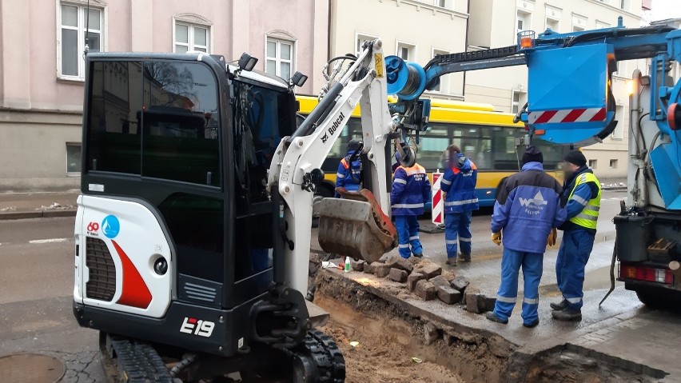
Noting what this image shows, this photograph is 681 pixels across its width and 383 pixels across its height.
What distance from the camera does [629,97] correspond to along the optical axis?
18.5 feet

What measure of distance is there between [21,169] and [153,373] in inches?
564

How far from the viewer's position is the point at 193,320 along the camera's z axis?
11.3ft

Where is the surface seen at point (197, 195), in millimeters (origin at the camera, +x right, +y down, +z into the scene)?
(-865, 24, 3426)

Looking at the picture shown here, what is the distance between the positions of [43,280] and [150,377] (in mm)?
4916

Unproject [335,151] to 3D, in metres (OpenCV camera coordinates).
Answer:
(-0.11, -0.87, 12.42)

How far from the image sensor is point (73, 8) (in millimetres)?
15852

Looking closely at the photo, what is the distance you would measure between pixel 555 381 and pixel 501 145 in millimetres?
11436

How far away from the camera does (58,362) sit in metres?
4.78

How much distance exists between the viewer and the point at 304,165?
357 centimetres

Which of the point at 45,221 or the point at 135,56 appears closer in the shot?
the point at 135,56

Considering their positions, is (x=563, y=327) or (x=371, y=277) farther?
(x=371, y=277)

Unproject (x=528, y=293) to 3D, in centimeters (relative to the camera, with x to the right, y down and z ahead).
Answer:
(176, 96, 532)

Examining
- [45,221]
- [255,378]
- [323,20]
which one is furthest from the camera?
[323,20]

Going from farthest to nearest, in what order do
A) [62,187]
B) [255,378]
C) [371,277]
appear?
[62,187]
[371,277]
[255,378]

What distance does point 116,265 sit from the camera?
11.9ft

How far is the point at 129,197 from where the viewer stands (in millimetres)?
3598

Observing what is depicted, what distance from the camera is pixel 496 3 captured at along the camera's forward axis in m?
26.0

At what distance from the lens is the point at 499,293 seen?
213 inches

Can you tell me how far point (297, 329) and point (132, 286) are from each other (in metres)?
1.09

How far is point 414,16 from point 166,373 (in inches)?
853

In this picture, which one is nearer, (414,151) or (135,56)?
(135,56)

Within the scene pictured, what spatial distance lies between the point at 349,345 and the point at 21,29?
45.4 feet
